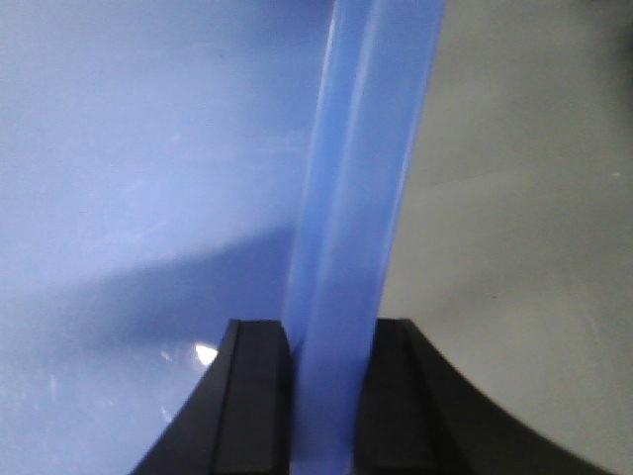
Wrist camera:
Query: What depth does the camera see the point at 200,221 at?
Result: 163 millimetres.
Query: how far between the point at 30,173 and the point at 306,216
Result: 90 millimetres.
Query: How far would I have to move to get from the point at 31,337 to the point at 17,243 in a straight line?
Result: 31 millimetres.
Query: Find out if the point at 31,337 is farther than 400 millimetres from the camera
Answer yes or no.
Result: No.
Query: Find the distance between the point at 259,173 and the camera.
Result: 162 millimetres.
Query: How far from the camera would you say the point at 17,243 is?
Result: 159 millimetres.
